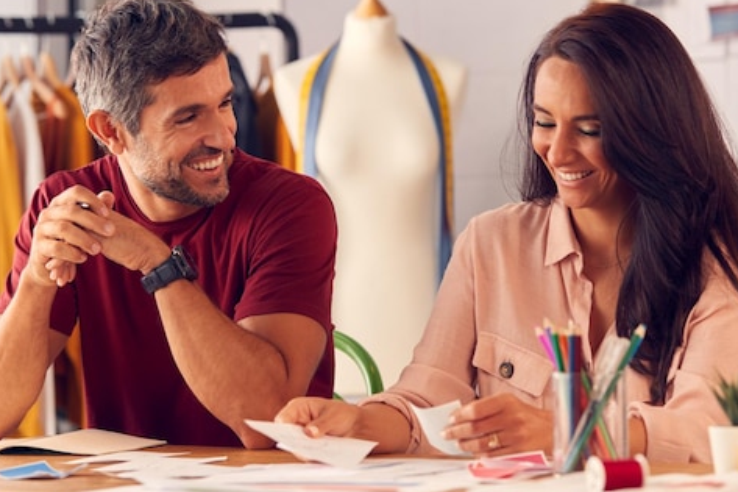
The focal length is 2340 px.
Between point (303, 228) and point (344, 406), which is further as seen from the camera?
point (303, 228)

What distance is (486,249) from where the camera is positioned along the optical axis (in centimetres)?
338

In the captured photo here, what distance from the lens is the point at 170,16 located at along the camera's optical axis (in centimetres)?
340

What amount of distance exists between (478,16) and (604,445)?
145 inches

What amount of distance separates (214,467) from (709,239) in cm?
84

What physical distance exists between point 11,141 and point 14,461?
8.73ft

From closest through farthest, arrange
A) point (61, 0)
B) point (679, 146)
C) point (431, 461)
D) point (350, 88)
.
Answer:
point (431, 461) < point (679, 146) < point (350, 88) < point (61, 0)

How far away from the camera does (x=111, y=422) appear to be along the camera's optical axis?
11.1 feet

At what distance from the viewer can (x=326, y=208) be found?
11.5ft

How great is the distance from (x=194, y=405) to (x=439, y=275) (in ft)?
6.43

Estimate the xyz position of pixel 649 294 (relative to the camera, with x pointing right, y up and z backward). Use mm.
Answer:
(366, -63, -3054)

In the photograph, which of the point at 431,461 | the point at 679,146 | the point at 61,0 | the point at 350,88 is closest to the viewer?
the point at 431,461

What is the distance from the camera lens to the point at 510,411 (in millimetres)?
2606

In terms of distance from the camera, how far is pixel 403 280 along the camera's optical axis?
17.0 feet

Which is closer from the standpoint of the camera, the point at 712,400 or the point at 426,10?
the point at 712,400

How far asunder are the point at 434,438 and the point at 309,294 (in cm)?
71

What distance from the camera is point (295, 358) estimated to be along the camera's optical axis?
10.7 ft

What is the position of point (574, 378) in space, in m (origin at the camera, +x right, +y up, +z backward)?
(0.21, -0.13, -2.34)

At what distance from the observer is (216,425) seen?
130 inches

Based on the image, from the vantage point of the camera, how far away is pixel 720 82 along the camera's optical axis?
5.58 metres

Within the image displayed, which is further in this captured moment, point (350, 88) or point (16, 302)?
point (350, 88)

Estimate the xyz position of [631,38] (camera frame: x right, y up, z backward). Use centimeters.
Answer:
(35, 28, -316)

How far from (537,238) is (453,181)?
231cm
